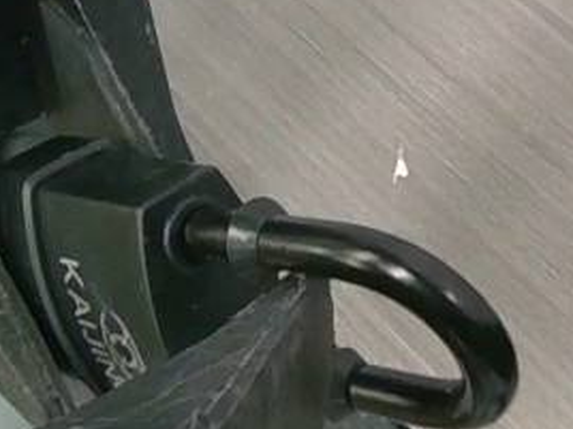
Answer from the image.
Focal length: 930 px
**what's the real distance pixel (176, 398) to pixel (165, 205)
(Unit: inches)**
Around 2.5 in, point to point.

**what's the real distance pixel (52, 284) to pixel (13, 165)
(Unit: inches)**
Around 1.0 in, point to point.

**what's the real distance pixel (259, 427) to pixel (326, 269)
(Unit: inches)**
Around 1.7 in, point to point.

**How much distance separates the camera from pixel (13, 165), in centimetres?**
It's roughly 18.7 cm from the lens.

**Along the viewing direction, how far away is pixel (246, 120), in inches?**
Maybe 24.2 in.

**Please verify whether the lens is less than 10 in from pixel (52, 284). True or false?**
true

